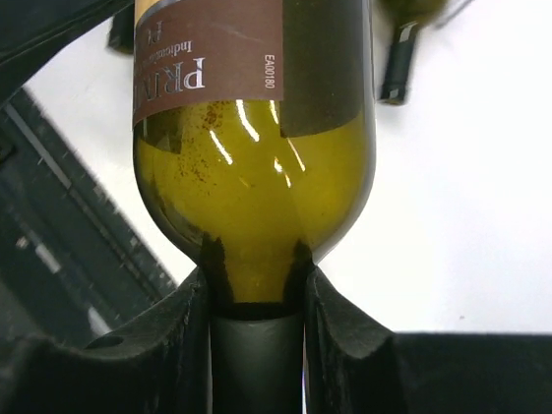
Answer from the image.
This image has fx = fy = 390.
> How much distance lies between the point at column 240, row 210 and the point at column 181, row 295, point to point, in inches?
1.1 in or so.
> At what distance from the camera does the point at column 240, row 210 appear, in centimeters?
That's 10.4 cm.
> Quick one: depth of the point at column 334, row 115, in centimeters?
Maybe 10.6 cm.
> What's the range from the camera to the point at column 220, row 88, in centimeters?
Somewhere near 10.0 cm.
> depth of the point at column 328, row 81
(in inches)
Looks like 4.1 in.
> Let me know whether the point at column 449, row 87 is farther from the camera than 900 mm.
No
